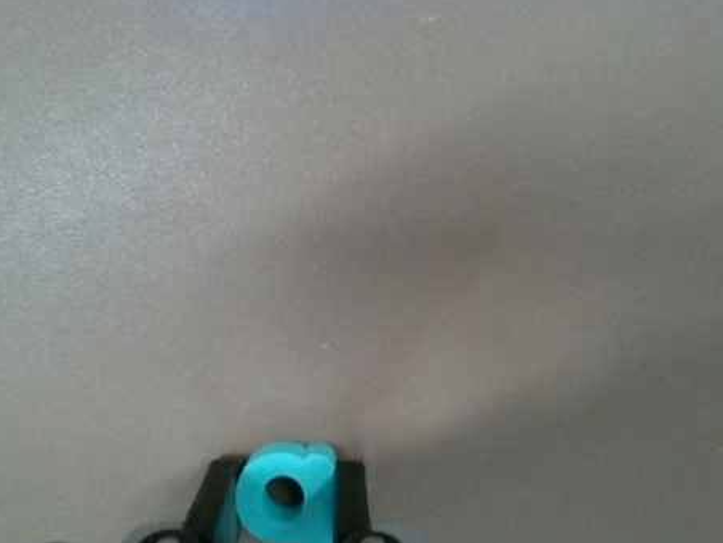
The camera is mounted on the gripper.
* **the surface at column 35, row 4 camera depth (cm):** 14.3
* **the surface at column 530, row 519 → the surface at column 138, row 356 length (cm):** 10.7
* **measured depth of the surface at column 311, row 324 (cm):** 15.1
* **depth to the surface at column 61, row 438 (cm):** 15.6
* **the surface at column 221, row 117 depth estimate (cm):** 14.6
